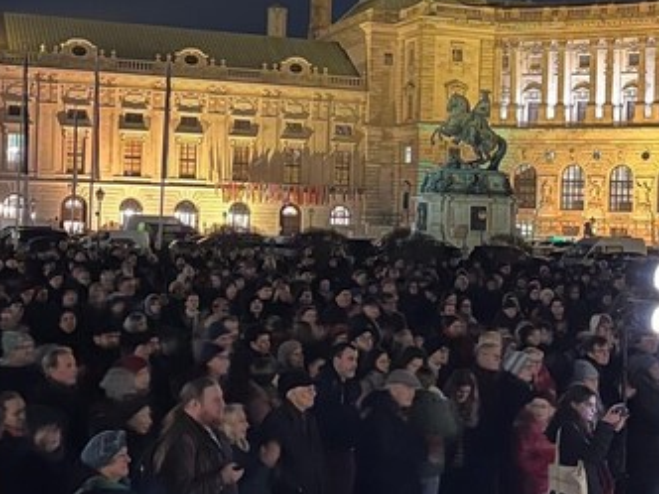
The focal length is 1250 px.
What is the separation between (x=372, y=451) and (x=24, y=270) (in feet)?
37.7

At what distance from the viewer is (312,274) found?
72.8 feet

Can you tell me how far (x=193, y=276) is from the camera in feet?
67.5

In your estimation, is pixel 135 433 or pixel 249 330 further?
pixel 249 330

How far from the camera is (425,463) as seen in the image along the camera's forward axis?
9.70m

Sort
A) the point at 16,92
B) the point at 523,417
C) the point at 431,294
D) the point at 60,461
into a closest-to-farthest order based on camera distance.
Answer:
the point at 60,461, the point at 523,417, the point at 431,294, the point at 16,92

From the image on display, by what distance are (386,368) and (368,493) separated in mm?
1415

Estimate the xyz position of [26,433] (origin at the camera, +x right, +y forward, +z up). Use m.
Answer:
(-1.83, 7.69, -1.13)

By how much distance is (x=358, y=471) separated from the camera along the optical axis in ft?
31.9

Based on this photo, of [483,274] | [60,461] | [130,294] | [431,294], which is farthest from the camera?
[483,274]

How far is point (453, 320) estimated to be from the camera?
13813 millimetres

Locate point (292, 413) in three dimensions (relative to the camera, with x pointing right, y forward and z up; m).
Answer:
(-0.25, 8.76, -1.16)

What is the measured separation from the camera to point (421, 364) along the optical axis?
34.3 feet

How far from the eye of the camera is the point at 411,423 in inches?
377

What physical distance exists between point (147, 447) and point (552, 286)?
47.2 ft

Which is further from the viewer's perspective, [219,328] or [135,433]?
[219,328]

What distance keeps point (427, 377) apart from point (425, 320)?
7.40 m

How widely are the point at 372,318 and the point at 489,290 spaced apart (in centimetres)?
665

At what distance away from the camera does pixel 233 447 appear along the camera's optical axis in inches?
316

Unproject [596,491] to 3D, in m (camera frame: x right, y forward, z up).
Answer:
(1.91, 8.93, -1.75)

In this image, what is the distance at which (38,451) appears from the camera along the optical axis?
24.5ft

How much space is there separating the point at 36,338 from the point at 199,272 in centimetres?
846

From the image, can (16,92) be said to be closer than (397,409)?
No
